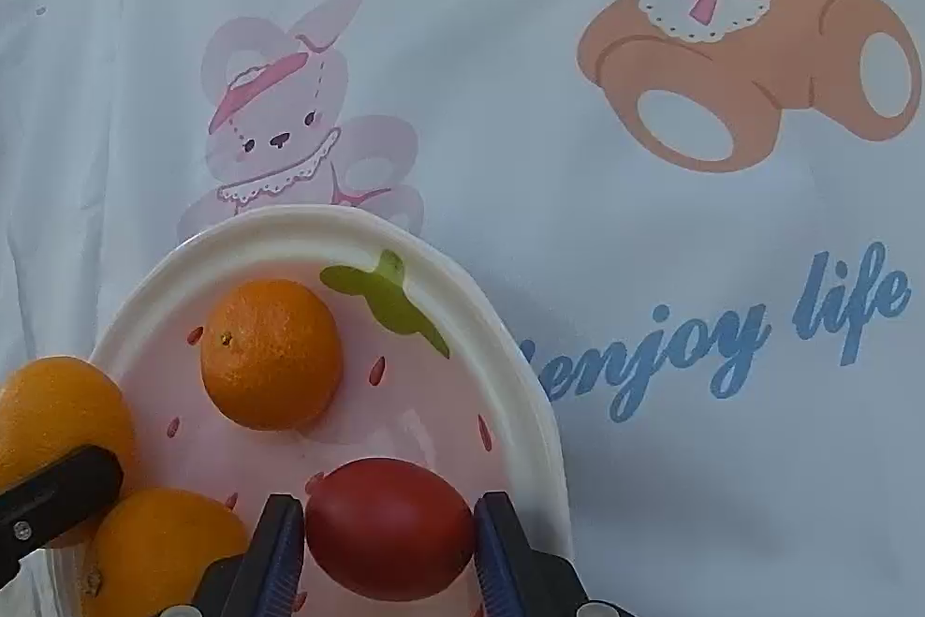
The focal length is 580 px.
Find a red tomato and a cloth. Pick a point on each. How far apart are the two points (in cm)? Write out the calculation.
Red tomato: pixel (387, 525), depth ~ 10.9 cm
Cloth: pixel (823, 297), depth ~ 10.2 cm
Gap across the image ~ 10.9 cm
Depth gap = 10.9 - 10.2 = 0.7 cm
Distance = sqrt(gap across the image**2 + depth gap**2) = sqrt(10.9**2 + 0.7**2) = 10.9 cm
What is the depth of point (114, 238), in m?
0.242
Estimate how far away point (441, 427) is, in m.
0.151
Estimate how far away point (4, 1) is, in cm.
35.8
